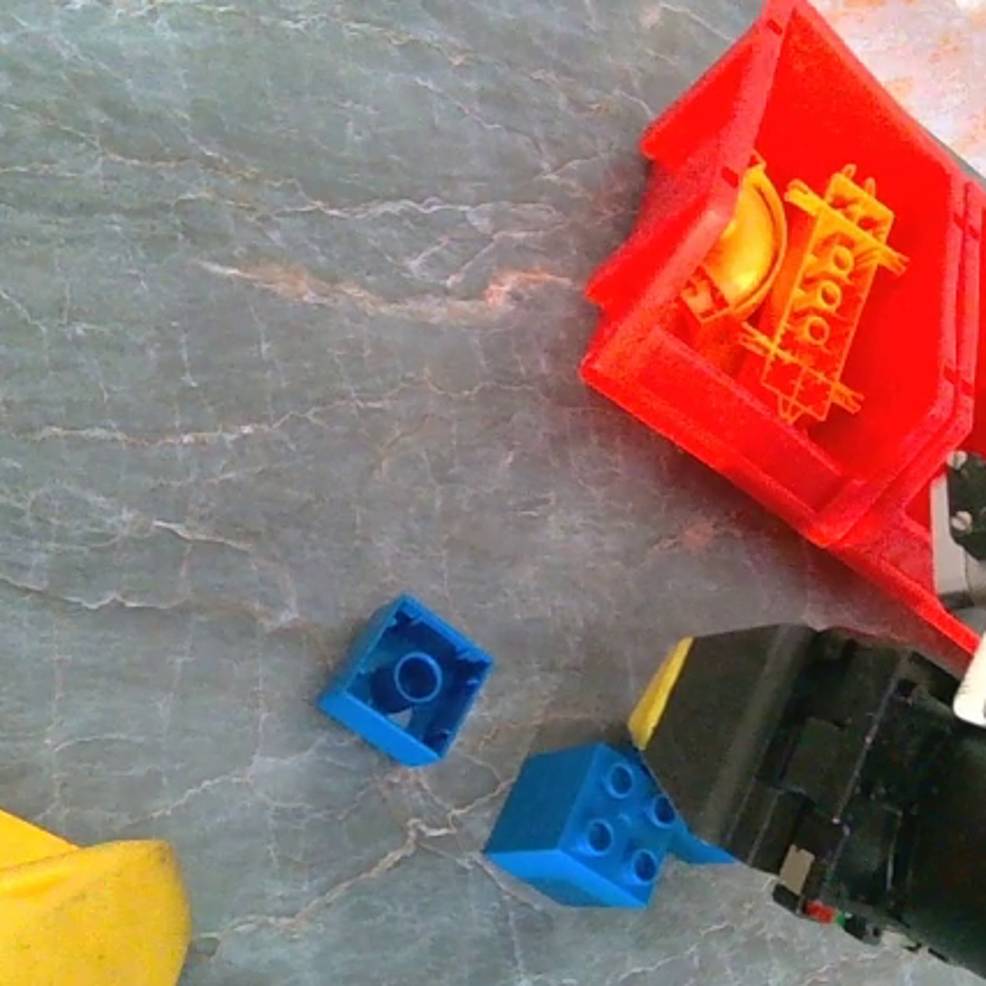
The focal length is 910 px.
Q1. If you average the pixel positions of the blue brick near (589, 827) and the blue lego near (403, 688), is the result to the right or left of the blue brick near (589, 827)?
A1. Left

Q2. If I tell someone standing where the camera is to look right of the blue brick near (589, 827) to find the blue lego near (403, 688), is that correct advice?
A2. No

